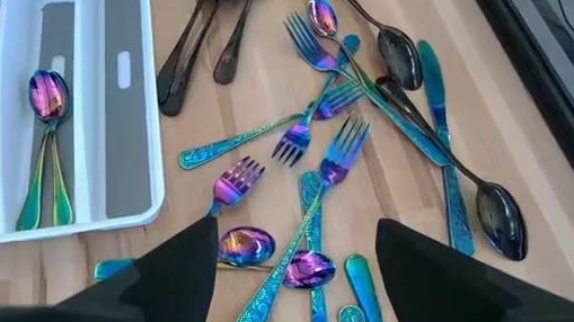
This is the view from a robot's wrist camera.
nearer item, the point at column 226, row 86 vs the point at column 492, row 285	The point at column 492, row 285.
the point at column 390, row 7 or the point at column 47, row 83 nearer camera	The point at column 47, row 83.
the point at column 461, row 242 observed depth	12.1 in.
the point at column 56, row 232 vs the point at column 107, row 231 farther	The point at column 107, row 231.
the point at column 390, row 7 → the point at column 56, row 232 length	15.3 in.
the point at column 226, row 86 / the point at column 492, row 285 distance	12.0 in.
